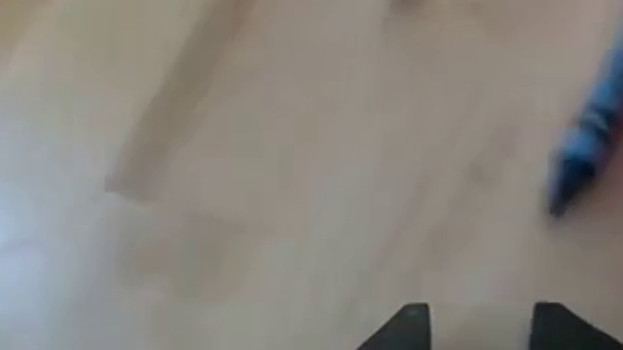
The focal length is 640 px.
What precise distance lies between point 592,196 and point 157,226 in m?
0.086

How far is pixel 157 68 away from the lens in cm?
15.7

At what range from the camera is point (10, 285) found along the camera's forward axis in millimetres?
140

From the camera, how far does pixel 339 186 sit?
12.9 cm

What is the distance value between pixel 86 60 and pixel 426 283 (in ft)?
0.327

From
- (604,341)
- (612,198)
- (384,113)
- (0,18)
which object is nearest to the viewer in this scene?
(604,341)

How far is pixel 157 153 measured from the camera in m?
0.145

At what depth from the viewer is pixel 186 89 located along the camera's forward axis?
0.151 meters

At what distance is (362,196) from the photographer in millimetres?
126

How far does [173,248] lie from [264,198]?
20mm

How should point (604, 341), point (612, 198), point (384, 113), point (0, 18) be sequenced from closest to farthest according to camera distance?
point (604, 341) → point (612, 198) → point (384, 113) → point (0, 18)

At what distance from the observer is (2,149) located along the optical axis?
0.158 m

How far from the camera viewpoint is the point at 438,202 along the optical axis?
0.121 metres

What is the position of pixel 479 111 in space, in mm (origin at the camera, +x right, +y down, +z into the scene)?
(34, -13, 127)

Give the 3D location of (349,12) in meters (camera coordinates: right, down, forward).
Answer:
(0.009, -0.037, 0.149)

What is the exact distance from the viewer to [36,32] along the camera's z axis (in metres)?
0.174

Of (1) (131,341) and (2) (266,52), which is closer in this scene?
(1) (131,341)

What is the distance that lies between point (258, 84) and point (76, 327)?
6.2 cm

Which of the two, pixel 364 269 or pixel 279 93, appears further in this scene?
pixel 279 93

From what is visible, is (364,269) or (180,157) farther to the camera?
(180,157)

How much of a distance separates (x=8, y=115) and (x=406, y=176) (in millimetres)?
95

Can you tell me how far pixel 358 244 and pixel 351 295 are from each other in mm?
10

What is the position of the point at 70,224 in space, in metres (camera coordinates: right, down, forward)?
(-0.049, 0.011, 0.142)
